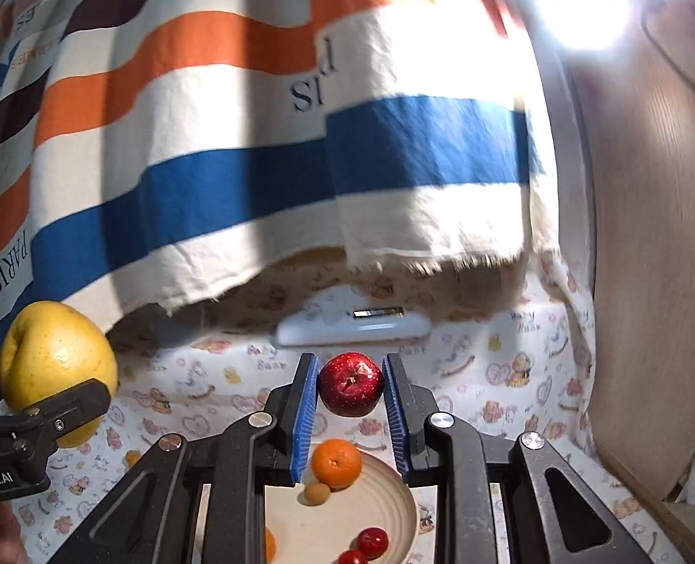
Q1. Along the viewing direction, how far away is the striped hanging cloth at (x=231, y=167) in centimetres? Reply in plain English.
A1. Depth: 21.9 cm.

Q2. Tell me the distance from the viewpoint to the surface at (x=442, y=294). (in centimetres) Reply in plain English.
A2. Roughly 35.6 cm from the viewpoint.

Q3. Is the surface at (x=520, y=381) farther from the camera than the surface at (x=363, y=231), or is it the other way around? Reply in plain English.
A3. It would be the surface at (x=520, y=381).

